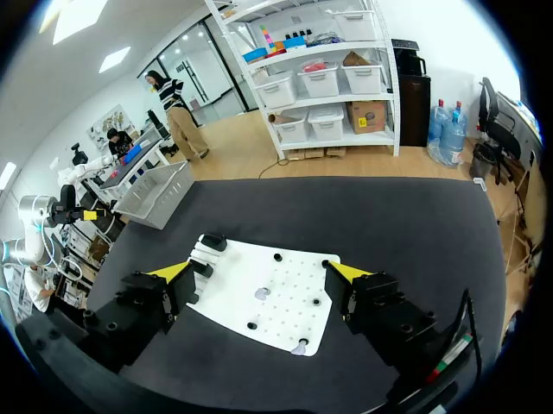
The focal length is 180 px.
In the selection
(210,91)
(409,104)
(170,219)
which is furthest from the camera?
(210,91)

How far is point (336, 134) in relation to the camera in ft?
4.707

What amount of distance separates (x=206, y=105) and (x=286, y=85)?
3.246 metres

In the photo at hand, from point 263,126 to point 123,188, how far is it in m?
2.104

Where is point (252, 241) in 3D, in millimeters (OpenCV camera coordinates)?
(-25, 78, 344)

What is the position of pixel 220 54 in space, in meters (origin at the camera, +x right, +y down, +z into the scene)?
(-0.858, -2.793, 2.562)

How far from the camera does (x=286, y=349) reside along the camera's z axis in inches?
7.37

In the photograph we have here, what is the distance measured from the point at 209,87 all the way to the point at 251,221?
4049 mm

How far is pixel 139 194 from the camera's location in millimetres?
663

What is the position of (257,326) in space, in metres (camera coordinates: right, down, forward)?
(-0.012, 0.185, 0.224)

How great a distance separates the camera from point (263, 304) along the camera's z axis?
24.7cm

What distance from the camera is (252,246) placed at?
0.329 meters

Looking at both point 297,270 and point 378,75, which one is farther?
point 378,75

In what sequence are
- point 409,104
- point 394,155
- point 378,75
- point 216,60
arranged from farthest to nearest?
point 216,60 → point 394,155 → point 409,104 → point 378,75

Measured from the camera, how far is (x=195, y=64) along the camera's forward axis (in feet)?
9.366

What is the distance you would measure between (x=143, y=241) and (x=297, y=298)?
0.507m

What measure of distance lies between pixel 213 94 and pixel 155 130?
174.8 centimetres

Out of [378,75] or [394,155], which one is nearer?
[378,75]

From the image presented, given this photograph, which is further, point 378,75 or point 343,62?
point 343,62

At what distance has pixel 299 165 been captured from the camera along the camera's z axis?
1703 mm

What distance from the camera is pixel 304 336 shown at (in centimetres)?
19.3

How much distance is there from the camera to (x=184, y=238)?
1.386 ft

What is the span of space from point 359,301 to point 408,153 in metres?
1.813
